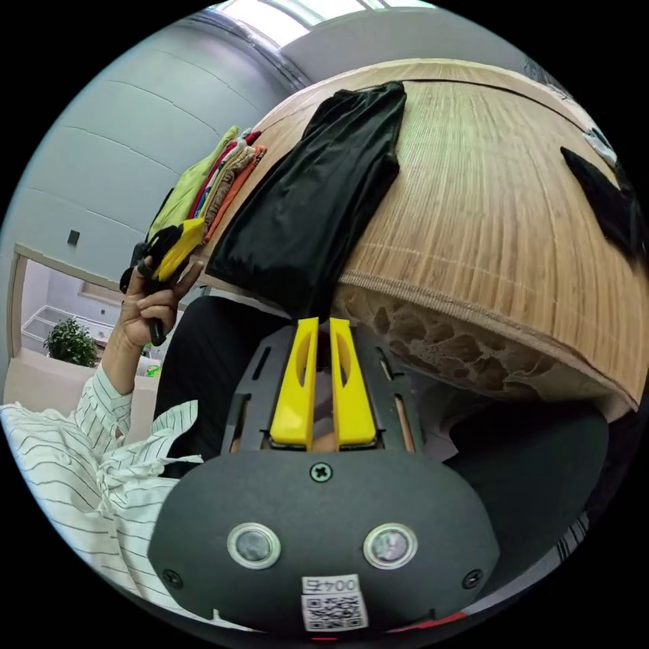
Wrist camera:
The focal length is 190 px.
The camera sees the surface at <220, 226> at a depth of 0.446 m.
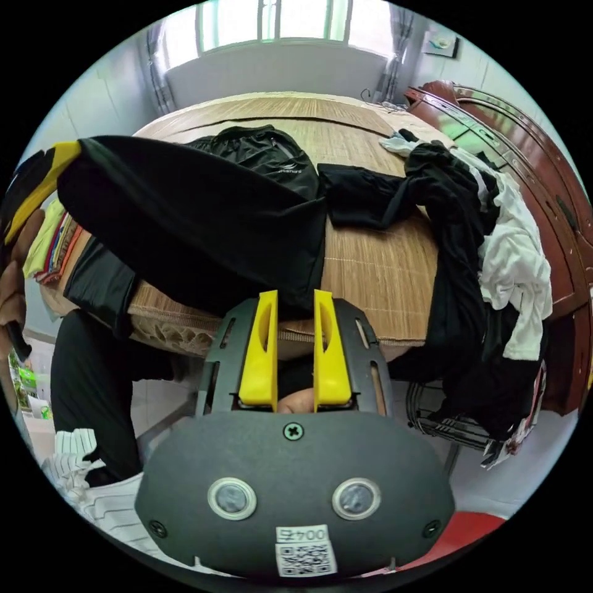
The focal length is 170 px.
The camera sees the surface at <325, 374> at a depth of 0.068 m.
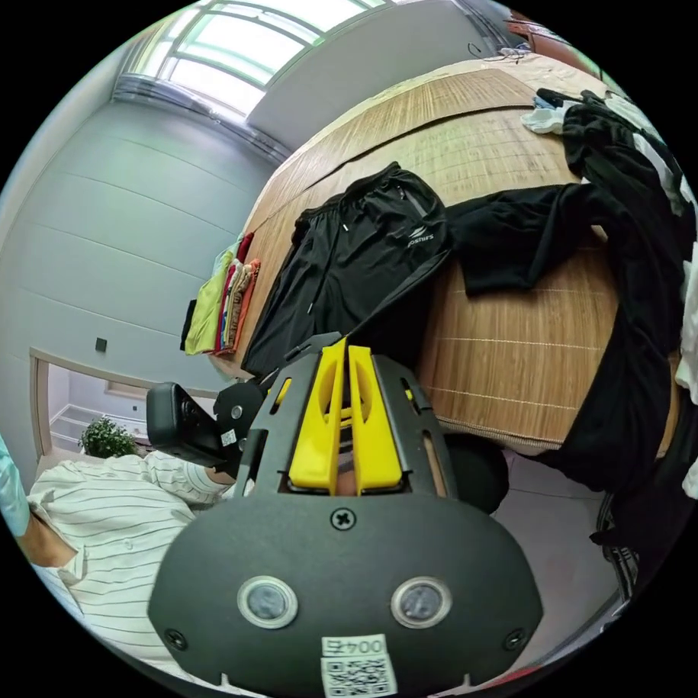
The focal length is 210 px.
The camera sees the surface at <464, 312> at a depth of 0.259 m.
